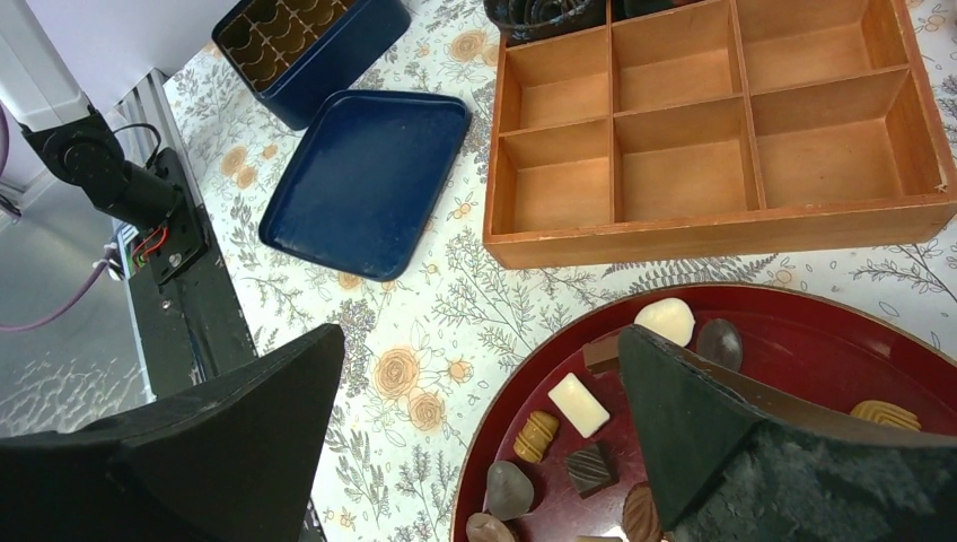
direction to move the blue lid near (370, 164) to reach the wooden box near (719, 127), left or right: right
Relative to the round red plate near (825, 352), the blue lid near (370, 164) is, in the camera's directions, 30.2 centimeters left, 15.2 centimeters up and 20.0 centimeters forward.
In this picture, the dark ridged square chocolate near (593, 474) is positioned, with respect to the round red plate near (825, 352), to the left.
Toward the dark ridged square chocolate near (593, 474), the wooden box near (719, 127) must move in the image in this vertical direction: down.
